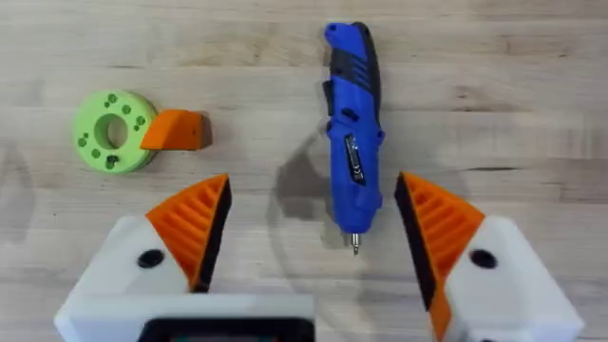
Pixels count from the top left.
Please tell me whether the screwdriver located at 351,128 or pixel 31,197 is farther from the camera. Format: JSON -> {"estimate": "pixel 31,197"}
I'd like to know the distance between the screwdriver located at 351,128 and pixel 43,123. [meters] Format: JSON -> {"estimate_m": 0.344}
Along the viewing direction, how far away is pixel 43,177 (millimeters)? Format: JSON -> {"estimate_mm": 391}
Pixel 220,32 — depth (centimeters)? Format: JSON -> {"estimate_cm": 37.0}
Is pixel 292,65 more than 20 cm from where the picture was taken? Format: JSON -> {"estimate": true}
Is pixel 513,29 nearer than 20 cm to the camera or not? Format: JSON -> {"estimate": false}
